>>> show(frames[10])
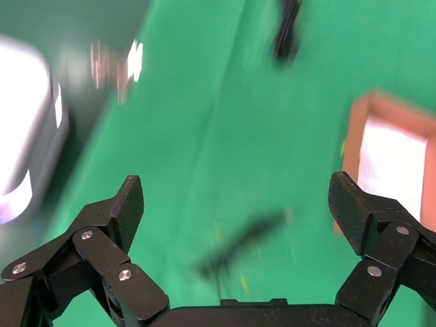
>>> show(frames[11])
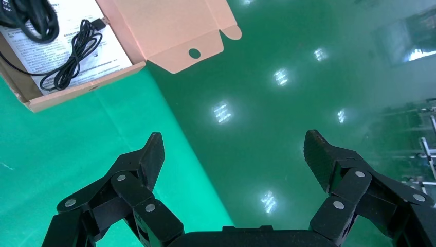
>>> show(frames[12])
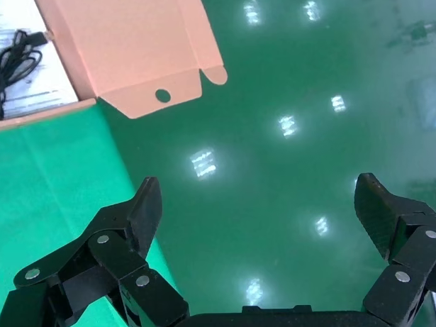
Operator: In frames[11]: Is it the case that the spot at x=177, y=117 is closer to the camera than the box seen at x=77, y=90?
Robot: no
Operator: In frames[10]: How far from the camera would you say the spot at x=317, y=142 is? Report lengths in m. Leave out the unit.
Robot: 0.510
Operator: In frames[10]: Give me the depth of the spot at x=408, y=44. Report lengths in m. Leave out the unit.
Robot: 0.613
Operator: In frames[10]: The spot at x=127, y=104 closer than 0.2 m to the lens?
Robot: no
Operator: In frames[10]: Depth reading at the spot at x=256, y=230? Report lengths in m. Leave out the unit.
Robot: 0.451
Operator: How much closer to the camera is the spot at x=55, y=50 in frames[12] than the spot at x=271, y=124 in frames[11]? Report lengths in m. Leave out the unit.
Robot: 0.170
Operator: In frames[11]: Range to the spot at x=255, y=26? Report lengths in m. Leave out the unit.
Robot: 0.619
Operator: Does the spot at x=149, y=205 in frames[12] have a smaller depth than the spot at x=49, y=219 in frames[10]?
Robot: yes
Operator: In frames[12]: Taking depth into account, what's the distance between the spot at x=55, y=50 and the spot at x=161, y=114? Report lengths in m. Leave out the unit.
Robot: 0.175
